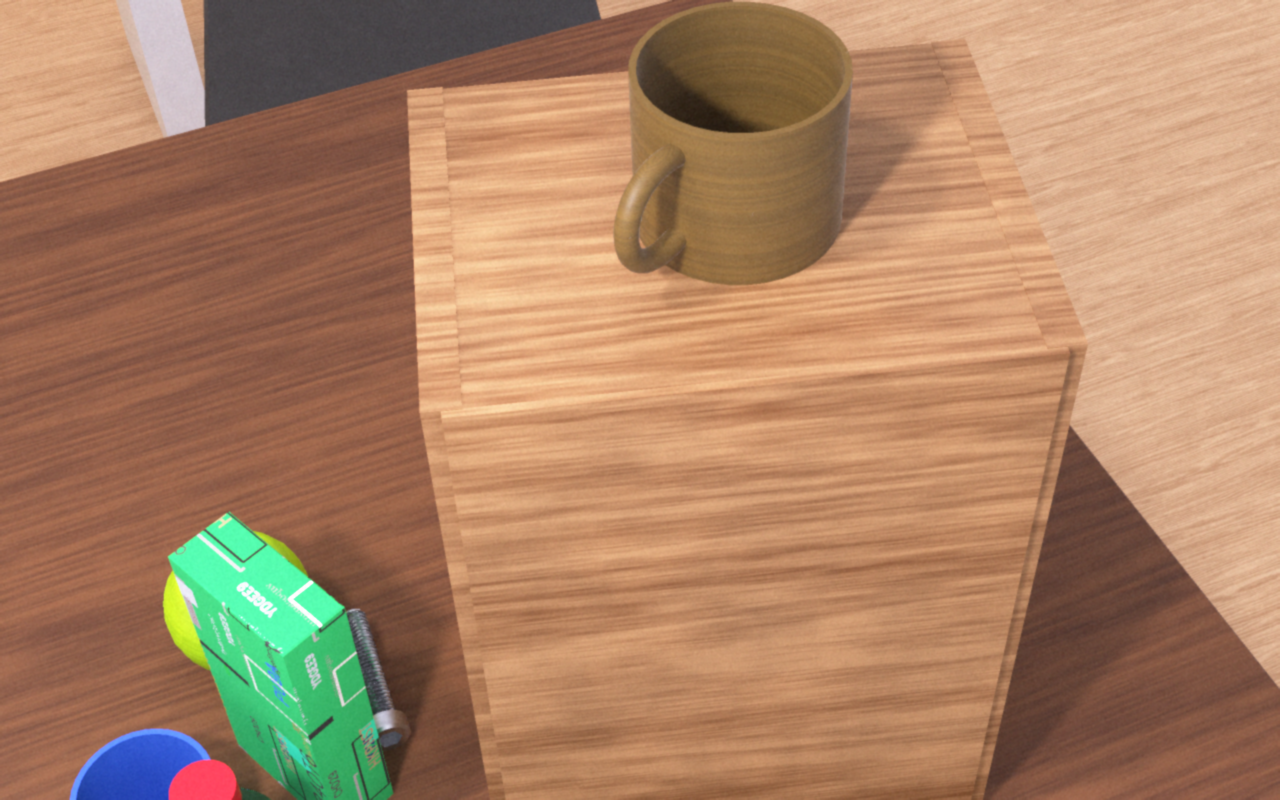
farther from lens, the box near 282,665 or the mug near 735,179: The box.
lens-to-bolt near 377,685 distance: 99.1 cm.
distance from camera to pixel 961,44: 81.1 cm.
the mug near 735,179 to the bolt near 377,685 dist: 44.8 cm.
